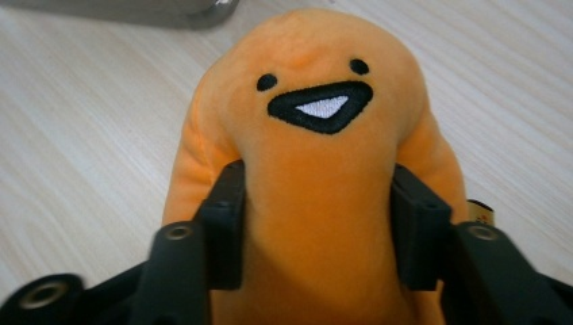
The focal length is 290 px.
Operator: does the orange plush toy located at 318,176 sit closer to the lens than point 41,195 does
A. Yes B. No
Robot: A.
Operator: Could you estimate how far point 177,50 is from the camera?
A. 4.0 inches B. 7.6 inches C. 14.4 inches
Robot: B.
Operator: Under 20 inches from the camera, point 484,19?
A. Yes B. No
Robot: A.
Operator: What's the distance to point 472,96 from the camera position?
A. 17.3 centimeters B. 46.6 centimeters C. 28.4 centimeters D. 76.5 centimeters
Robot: A.
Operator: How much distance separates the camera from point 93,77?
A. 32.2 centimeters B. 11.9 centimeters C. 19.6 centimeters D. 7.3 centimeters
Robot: C.
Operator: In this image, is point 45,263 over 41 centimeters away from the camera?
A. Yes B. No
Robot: B.
